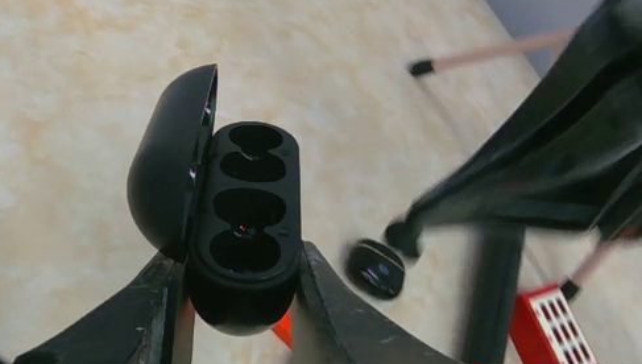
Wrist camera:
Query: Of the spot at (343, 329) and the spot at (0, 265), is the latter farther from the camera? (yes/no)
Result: Yes
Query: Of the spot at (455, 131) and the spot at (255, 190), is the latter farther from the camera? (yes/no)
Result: No
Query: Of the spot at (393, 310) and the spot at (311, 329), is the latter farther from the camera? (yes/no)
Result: No
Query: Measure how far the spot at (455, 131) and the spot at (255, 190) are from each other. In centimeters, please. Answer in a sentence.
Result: My estimate is 58.6 centimetres.
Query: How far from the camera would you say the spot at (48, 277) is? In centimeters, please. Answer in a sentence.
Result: I'd estimate 33.9 centimetres.
